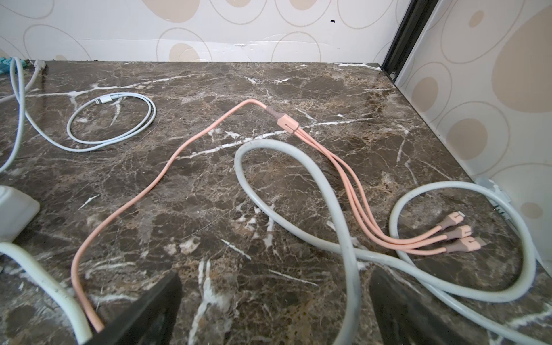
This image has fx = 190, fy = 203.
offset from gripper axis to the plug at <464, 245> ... right by 166mm / down by 42mm
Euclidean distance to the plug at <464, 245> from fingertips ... 182mm
